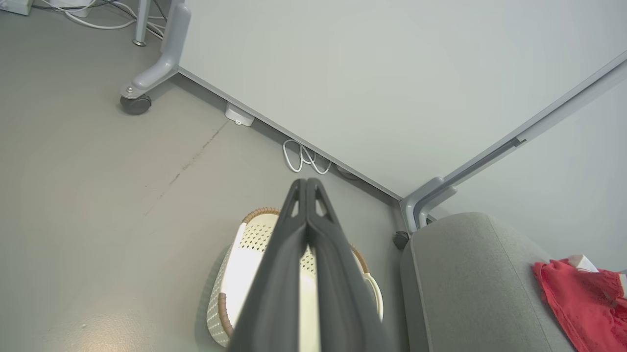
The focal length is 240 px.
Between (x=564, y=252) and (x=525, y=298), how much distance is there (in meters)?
0.942

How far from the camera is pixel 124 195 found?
1.561 ft

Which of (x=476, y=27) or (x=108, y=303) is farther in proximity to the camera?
(x=476, y=27)

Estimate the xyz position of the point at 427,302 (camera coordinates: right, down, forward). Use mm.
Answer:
(276, 325, 572)

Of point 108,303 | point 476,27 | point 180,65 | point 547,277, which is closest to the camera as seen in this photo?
point 108,303

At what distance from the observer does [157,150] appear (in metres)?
0.576

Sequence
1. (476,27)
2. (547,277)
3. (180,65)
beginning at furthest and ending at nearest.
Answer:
(180,65), (476,27), (547,277)

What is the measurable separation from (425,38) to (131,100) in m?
0.735

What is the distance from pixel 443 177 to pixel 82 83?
43.98 inches

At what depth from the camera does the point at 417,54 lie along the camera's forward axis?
606 millimetres

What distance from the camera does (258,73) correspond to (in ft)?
2.229

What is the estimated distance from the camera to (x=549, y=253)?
1.042 m

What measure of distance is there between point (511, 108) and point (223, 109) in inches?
34.73

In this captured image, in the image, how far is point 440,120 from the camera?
2.357 ft

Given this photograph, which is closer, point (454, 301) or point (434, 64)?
point (454, 301)

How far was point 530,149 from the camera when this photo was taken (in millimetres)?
746

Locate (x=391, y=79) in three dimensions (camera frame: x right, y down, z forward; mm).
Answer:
(215, -248, 655)

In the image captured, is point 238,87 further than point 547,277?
Yes

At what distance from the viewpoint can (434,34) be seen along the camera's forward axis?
572 mm

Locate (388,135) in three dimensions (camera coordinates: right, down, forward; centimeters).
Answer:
(24.2, -11.0, 77.0)

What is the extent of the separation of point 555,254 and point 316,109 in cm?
127.3

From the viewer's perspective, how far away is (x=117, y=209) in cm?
45.4

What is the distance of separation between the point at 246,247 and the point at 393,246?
55.9 cm
